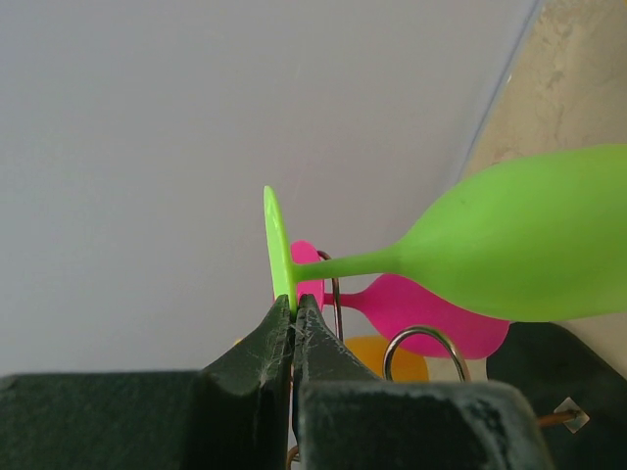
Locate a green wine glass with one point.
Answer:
(529, 240)

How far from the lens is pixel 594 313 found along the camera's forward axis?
16.7 centimetres

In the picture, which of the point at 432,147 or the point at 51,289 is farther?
the point at 432,147

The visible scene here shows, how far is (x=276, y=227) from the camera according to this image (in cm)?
15.0

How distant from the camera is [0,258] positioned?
1.366 ft

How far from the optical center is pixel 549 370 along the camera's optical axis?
410 millimetres

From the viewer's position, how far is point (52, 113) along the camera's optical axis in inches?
14.98

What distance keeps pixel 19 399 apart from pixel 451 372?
0.575m

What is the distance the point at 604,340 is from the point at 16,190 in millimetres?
629

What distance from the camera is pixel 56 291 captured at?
0.453m

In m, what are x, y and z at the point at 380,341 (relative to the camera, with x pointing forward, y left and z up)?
(0.360, -0.059, -0.097)

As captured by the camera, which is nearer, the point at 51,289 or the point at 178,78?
the point at 178,78

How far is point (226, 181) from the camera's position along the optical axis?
1.560 ft

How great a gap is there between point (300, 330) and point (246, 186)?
0.404 metres

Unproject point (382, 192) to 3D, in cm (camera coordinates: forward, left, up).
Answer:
(56.7, -9.5, 6.8)

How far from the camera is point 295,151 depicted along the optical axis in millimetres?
492

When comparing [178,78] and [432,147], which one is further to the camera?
[432,147]

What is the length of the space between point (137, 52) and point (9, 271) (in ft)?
0.929
